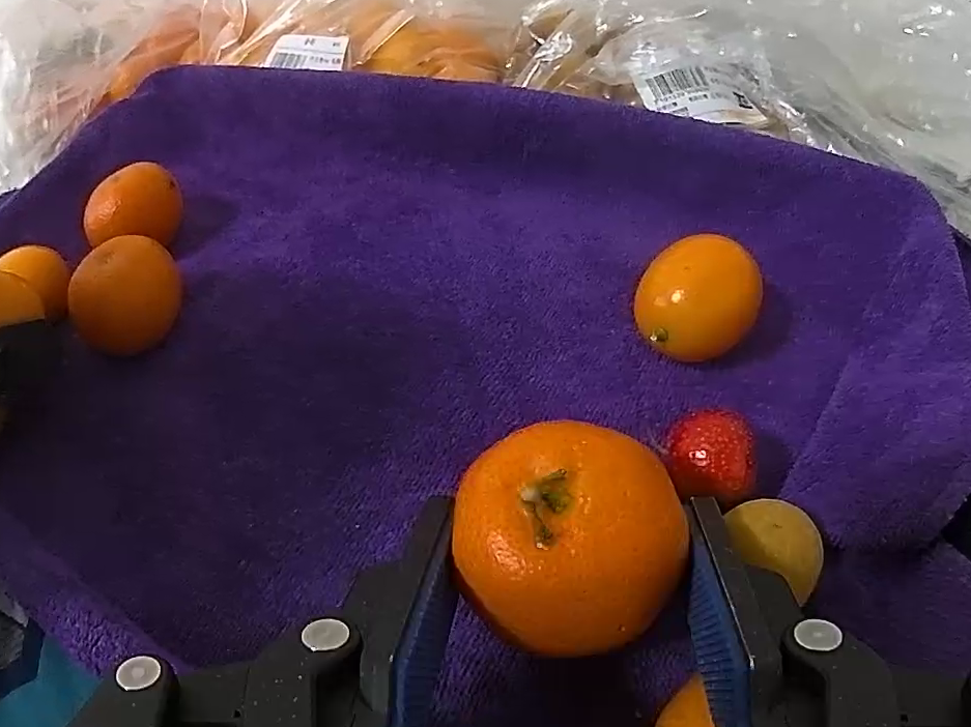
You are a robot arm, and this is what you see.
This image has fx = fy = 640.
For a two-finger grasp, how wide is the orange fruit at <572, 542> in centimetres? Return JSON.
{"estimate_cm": 3.8}
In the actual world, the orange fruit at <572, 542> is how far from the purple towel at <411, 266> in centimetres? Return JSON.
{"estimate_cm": 12.7}
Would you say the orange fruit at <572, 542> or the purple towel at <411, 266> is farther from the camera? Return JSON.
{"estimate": "purple towel"}
